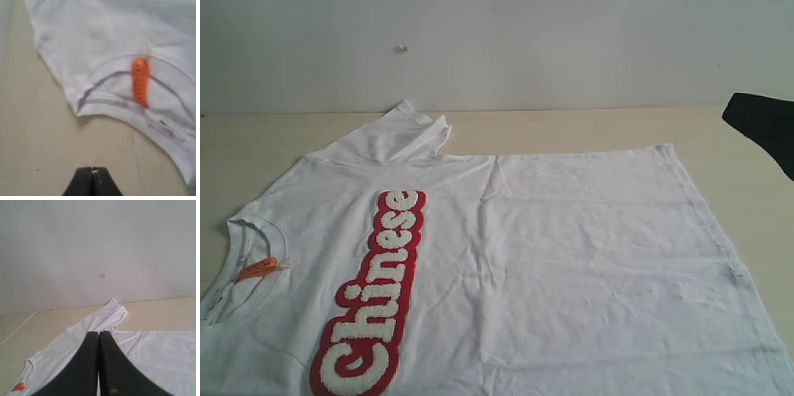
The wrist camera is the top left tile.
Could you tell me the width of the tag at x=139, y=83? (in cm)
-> 1.6 cm
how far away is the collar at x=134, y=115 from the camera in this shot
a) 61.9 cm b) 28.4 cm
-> b
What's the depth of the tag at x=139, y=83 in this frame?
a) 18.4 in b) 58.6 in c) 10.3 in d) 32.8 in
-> c
